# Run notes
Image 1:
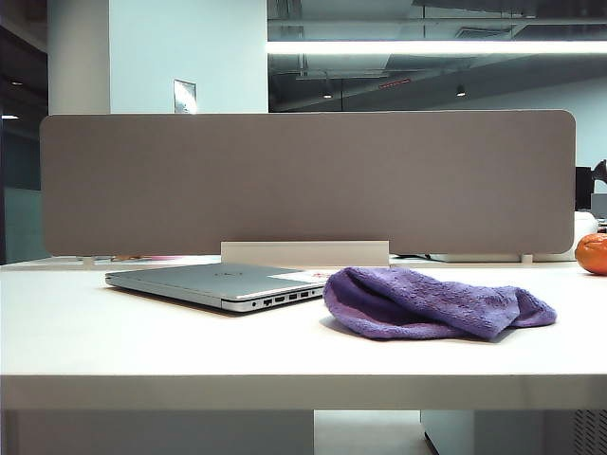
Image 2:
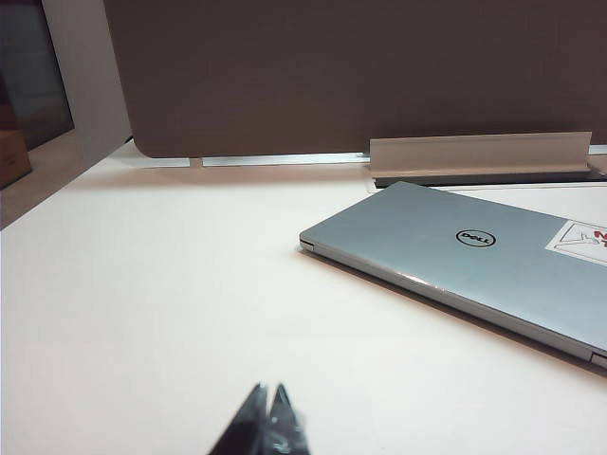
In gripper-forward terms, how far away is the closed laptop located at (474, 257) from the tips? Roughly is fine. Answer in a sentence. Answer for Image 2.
The approach depth from the fingertips to the closed laptop located at (474, 257) is about 12 inches.
